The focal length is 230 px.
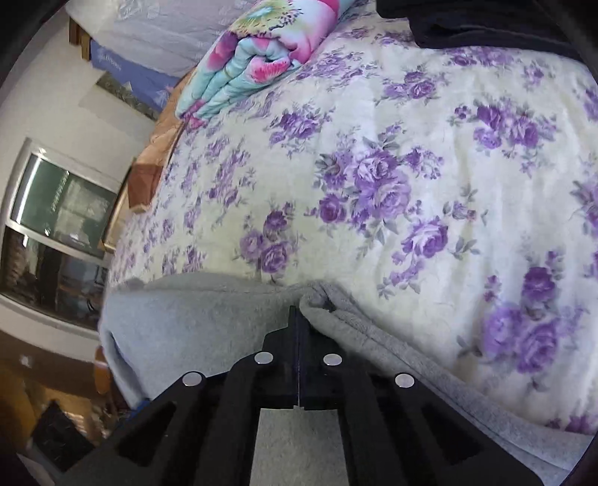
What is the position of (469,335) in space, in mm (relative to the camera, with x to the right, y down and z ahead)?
(69, 33, 72)

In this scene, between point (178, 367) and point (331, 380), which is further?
point (178, 367)

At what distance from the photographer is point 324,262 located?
128 millimetres

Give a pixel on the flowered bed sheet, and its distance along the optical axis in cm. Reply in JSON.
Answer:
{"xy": [411, 168], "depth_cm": 11.0}

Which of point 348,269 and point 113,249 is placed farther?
point 113,249

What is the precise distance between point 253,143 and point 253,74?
137 millimetres

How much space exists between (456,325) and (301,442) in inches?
3.76

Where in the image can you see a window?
(56, 209)

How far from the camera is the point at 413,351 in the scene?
0.258 feet

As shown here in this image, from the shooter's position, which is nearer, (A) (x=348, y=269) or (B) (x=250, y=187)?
(A) (x=348, y=269)

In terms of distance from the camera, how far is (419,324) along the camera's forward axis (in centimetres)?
8.8

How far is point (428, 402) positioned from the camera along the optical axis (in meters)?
0.052

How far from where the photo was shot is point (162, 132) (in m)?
0.516

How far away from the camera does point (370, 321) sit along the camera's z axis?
102 mm

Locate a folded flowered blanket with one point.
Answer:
(261,49)

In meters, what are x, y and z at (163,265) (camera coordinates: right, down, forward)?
(-0.203, 0.016, 0.297)

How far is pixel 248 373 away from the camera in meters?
0.069

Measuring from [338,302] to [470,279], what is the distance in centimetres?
6.4

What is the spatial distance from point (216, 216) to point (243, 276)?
0.081 m

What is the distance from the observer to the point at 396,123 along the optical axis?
0.403 ft
